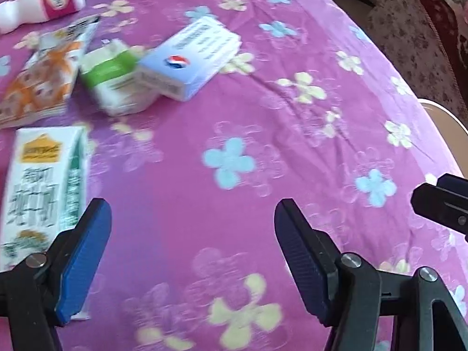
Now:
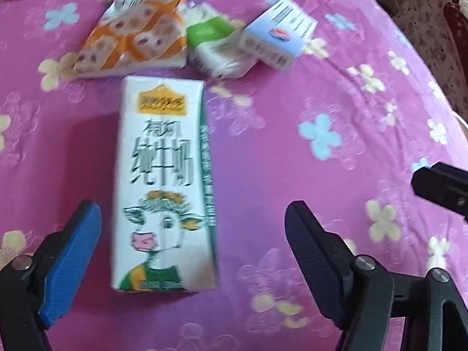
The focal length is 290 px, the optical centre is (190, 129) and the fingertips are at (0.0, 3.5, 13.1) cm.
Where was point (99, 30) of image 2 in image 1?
[15, 83]
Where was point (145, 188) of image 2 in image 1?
[18, 228]
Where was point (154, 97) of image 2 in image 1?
[36, 146]
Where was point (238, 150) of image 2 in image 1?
[131, 186]
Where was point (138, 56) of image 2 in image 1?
[36, 107]
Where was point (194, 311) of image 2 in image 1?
[81, 336]
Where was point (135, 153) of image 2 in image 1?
[13, 199]
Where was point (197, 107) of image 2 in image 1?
[69, 153]
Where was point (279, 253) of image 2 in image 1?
[167, 289]
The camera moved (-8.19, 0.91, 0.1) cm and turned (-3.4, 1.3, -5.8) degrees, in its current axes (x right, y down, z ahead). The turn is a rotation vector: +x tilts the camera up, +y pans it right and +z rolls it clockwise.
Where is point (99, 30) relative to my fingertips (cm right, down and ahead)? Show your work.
Same point in image 1: (15, 83)
Lens distortion: too large to triangulate
Depth ≈ 20.8 cm
Right of the camera ≈ -7.1 cm
Down from the camera ≈ -7.7 cm
Offset = (right, down, depth) - fingertips = (-7.1, -7.7, 20.8) - (0.0, 3.5, 13.1) = (-7.1, -11.2, 7.7) cm
Between the fingers? no
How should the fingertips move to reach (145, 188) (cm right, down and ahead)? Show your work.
Same point in image 1: (18, 228)
Lens distortion: too large to triangulate
Depth ≈ 13.2 cm
Right of the camera = (x - centre x) * depth / focal length = (145 - 190) * 13.2 / 290 = -2.0 cm
Down from the camera = (y - centre y) * depth / focal length = (188 - 129) * 13.2 / 290 = 2.7 cm
Offset = (right, down, depth) - fingertips = (-2.0, 2.7, 13.2) - (0.0, 3.5, 13.1) = (-2.0, -0.8, 0.1) cm
Between the fingers? maybe
